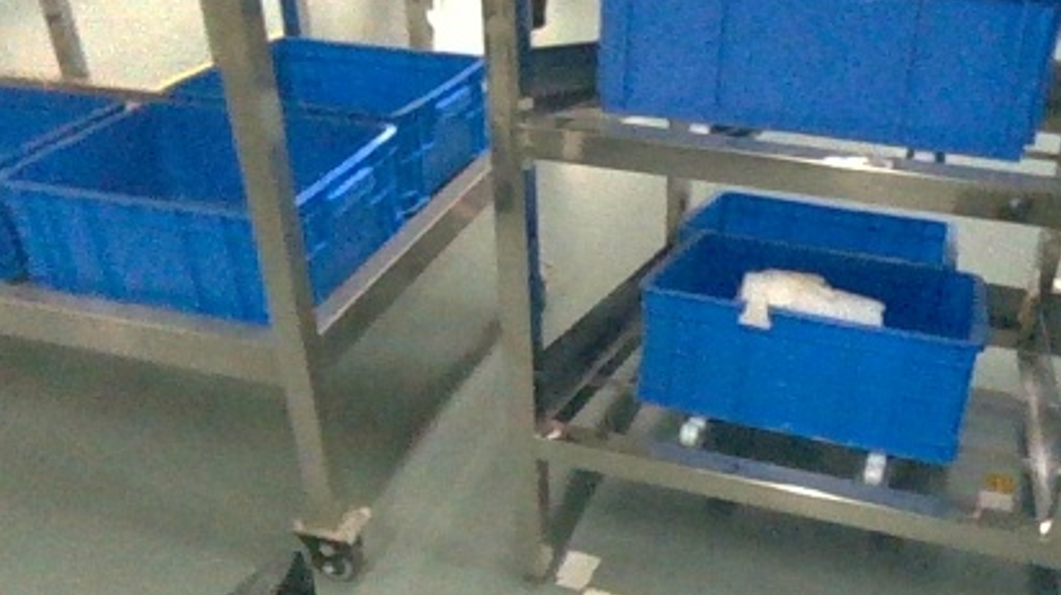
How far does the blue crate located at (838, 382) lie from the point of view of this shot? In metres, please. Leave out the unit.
1.286
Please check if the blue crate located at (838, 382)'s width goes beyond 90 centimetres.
No.
